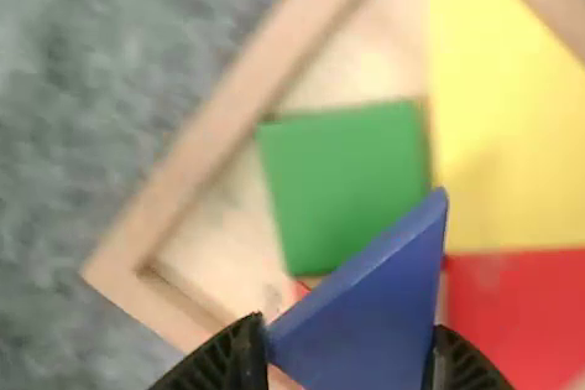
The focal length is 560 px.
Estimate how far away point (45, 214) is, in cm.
14.6
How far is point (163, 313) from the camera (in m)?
0.148
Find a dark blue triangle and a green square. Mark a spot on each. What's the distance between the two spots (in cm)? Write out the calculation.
Dark blue triangle: pixel (371, 326), depth: about 11.2 cm
Green square: pixel (340, 183), depth: about 12.9 cm
Difference in the image plane: about 3.1 cm
Depth difference = 12.9 - 11.2 = 1.7 cm
Distance = sqrt(difference in the image plane^2 + depth difference^2) = sqrt(3.1^2 + 1.7^2) = 3.5 cm
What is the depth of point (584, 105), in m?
0.124
